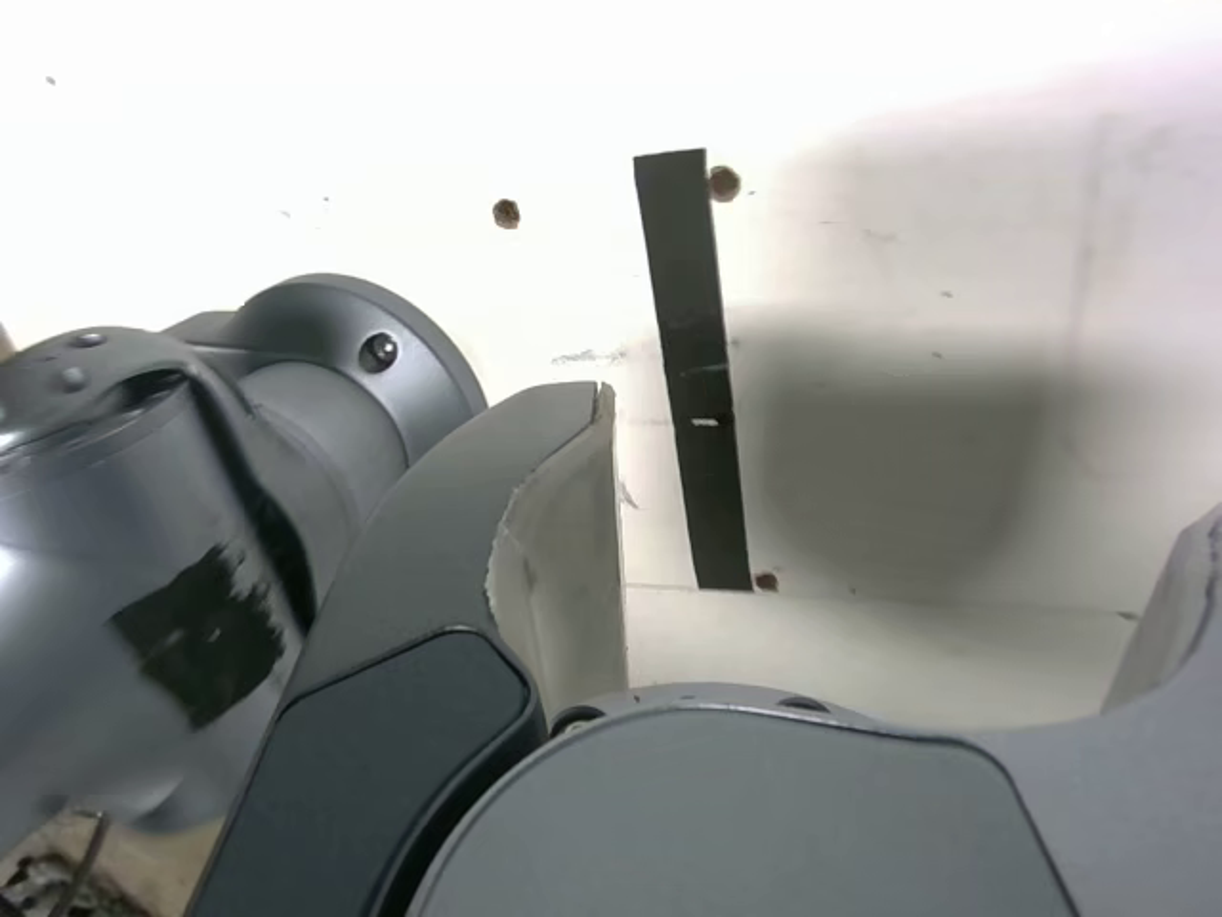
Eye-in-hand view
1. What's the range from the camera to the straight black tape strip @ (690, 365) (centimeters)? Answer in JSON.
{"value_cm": 22.8}
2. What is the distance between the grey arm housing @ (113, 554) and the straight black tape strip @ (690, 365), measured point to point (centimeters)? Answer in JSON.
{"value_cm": 15.6}
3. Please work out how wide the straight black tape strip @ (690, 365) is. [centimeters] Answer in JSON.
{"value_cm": 1.9}
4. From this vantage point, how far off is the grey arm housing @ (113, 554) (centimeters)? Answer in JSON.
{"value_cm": 15.5}
